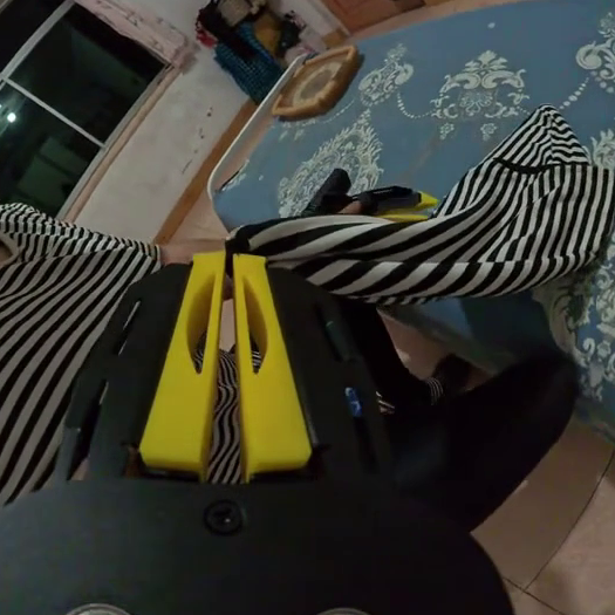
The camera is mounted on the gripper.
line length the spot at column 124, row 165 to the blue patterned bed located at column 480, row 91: 3.47 m.
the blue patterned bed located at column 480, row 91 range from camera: 0.70 m.
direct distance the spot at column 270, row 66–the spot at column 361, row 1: 1.18 m.
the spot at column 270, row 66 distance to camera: 2.89 m.
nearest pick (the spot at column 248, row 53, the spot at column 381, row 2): The spot at column 381, row 2.
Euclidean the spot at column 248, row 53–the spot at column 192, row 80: 0.74 m.
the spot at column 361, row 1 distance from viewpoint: 2.32 m.
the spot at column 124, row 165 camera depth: 2.97 m.
